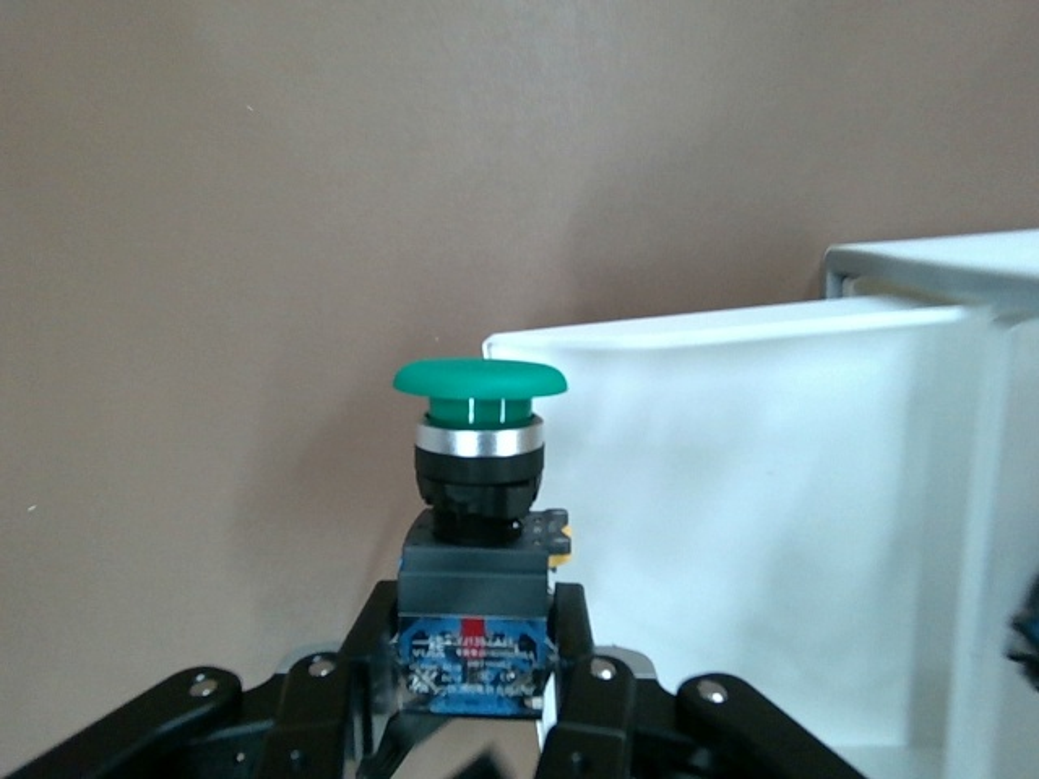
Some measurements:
- the green button aperture needed: 1.6cm
- the green button tip-to-tip length: 3.5cm
- distance camera to the green button: 13.8cm
